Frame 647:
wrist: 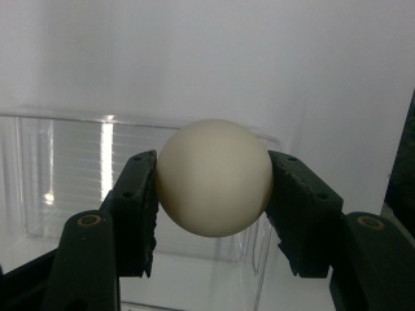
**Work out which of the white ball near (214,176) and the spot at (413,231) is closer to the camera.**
the white ball near (214,176)

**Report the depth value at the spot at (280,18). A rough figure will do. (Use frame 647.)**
0.26 metres

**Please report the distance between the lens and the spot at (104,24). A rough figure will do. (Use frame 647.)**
0.26 metres

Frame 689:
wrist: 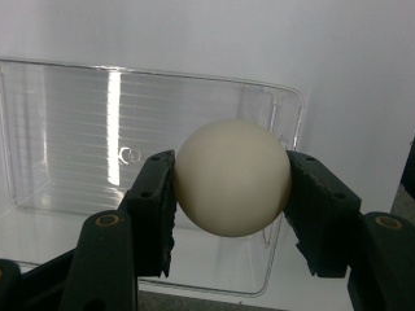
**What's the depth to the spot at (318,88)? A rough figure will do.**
0.25 metres

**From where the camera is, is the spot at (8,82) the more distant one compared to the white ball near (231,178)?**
yes

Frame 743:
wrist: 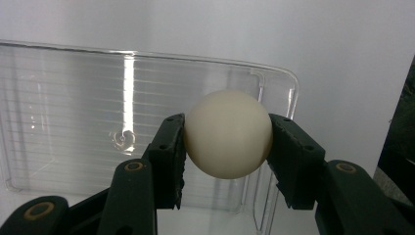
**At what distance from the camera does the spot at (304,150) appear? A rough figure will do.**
0.06 metres

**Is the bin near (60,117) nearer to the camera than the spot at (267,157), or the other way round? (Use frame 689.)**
the spot at (267,157)

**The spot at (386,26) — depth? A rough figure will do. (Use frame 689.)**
0.23 metres

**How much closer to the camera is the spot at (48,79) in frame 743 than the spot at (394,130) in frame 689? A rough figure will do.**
0.06 metres

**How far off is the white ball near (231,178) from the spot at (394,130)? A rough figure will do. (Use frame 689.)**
0.25 metres

